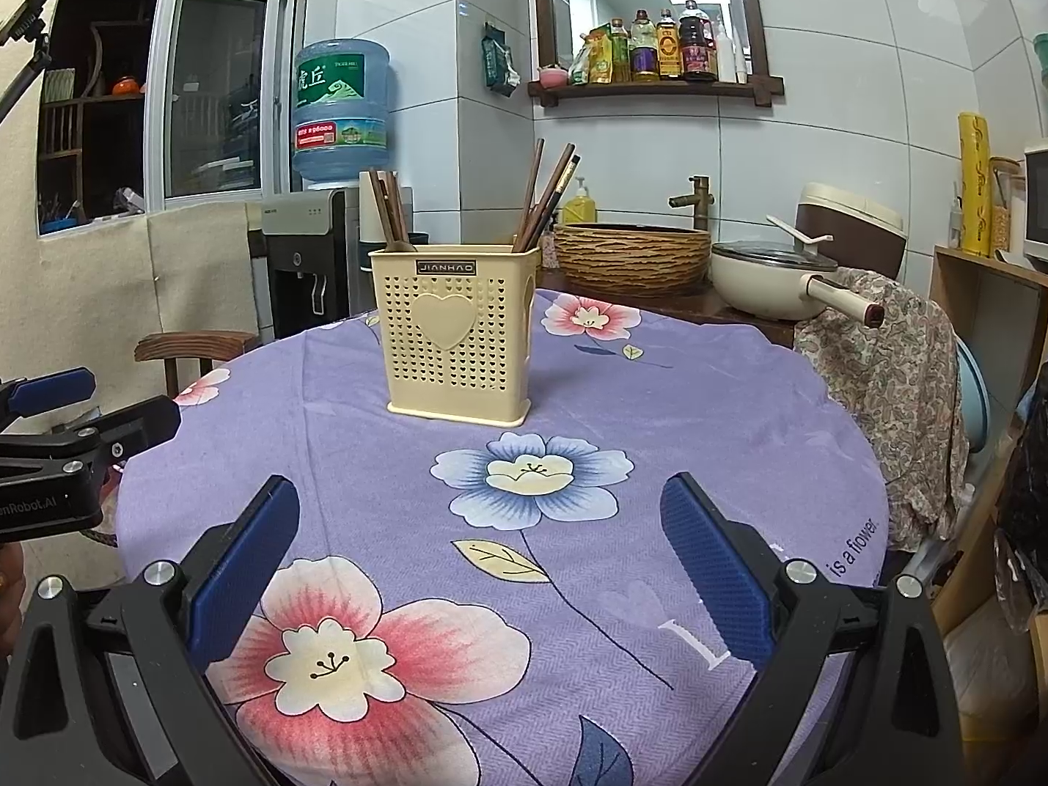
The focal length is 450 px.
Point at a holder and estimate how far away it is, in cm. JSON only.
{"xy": [455, 305], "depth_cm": 37.9}
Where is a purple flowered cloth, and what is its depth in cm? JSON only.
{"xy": [479, 636], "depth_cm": 18.5}
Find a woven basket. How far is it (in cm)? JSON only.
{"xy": [618, 258], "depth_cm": 89.0}
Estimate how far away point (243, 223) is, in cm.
111.2
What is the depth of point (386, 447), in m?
0.369
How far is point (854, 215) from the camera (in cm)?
70.7
